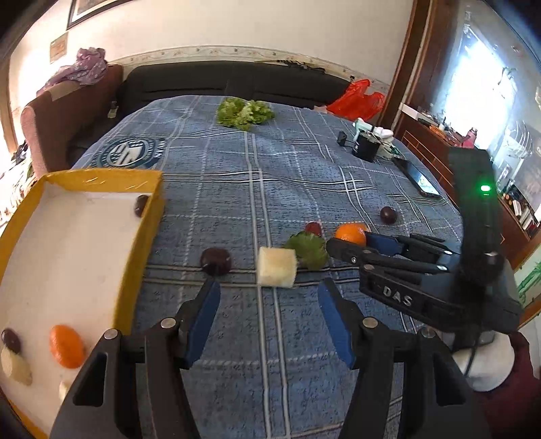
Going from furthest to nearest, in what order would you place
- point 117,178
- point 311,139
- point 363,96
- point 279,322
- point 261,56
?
point 261,56 > point 363,96 > point 311,139 > point 117,178 > point 279,322

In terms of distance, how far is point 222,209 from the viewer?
0.803ft

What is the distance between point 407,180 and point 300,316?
41.7 centimetres

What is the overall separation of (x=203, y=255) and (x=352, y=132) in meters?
0.56

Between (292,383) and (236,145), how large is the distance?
361 mm

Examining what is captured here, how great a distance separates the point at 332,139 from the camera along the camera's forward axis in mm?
466

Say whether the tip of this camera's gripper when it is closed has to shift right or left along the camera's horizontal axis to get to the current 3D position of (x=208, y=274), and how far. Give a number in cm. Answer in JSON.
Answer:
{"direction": "left", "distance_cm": 5.4}

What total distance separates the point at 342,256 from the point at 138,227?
7.01 inches

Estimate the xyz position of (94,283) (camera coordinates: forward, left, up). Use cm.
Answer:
(14.2, 16.9, -5.5)

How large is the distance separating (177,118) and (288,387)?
0.54 m

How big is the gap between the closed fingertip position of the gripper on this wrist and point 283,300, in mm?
60

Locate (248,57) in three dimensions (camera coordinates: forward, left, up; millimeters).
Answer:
(1183, 161, 1291)

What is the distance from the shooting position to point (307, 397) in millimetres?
121

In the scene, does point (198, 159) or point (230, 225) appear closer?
point (230, 225)

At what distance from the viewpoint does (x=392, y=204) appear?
29.5 cm

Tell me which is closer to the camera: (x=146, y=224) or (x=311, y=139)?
(x=146, y=224)

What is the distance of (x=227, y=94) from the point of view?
1.18 metres

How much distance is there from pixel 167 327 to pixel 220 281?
116 mm

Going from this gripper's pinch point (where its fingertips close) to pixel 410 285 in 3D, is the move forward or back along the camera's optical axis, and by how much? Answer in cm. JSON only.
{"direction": "back", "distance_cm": 3.6}

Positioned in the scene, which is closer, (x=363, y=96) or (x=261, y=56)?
(x=363, y=96)

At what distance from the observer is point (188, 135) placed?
360 mm

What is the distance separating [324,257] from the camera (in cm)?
20.2

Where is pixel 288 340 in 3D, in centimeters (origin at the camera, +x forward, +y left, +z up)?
(15.4, -1.6, -9.5)

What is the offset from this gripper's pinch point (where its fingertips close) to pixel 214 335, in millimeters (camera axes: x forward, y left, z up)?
(17, 44, -53)

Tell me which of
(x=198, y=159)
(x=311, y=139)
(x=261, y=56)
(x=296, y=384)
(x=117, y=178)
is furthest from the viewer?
(x=261, y=56)

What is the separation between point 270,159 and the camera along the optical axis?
0.34 metres

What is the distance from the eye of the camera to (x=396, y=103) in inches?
47.79
